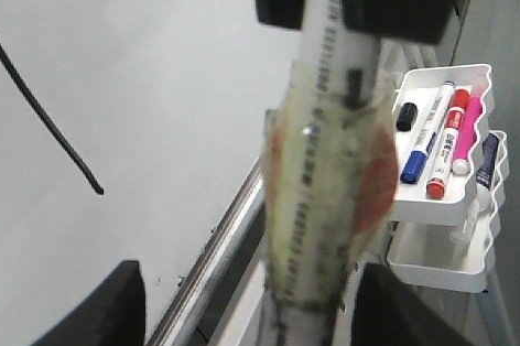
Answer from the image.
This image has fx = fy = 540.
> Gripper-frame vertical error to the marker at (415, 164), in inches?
Down 4.3 inches.
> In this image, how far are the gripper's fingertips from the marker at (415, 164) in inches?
Approx. 15.2 inches.
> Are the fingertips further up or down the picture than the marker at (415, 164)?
Down.
